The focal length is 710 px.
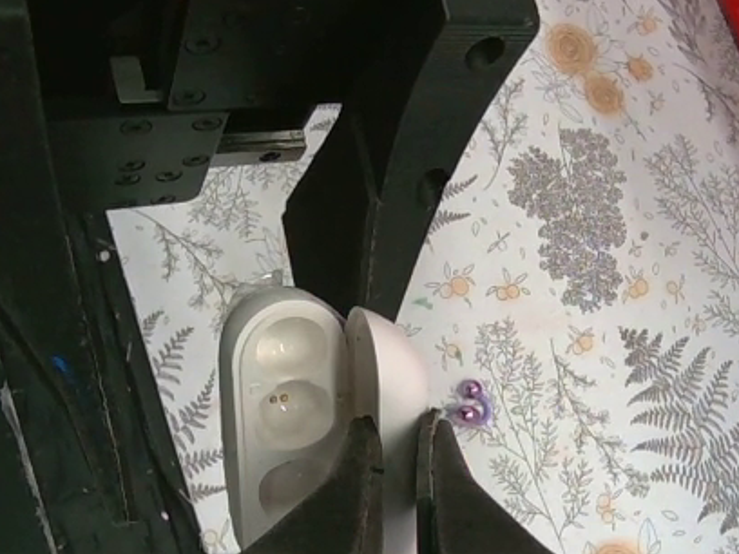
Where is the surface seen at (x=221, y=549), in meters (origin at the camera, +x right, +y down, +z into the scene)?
(-0.085, 0.157, 0.403)

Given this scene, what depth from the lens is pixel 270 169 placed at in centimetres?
46.0

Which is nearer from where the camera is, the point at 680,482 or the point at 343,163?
the point at 343,163

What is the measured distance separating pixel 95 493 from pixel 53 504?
0.022 metres

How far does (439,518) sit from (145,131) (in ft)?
0.345

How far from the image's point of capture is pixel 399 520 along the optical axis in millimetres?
130

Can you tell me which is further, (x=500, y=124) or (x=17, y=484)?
(x=500, y=124)

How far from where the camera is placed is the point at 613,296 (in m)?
0.481

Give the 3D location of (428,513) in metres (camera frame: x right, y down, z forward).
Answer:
(0.008, 0.031, 0.091)

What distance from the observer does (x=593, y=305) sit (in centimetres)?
47.7

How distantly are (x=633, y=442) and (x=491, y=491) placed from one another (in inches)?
4.13

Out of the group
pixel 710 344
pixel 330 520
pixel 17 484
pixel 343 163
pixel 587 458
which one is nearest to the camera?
pixel 330 520

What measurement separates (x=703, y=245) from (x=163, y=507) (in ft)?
1.323

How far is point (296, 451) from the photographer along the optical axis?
0.491 feet

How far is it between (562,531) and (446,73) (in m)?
0.380

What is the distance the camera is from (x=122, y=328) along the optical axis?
425 mm

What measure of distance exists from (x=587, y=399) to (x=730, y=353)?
117 millimetres

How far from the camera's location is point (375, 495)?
3.90 inches

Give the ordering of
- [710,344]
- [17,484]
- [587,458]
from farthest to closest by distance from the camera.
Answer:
[710,344] > [587,458] > [17,484]

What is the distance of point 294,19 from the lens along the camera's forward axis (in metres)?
0.133

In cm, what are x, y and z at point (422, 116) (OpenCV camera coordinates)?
(1.1, -3.1, 14.1)

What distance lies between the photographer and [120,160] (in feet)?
0.531

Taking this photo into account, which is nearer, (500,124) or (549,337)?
(549,337)
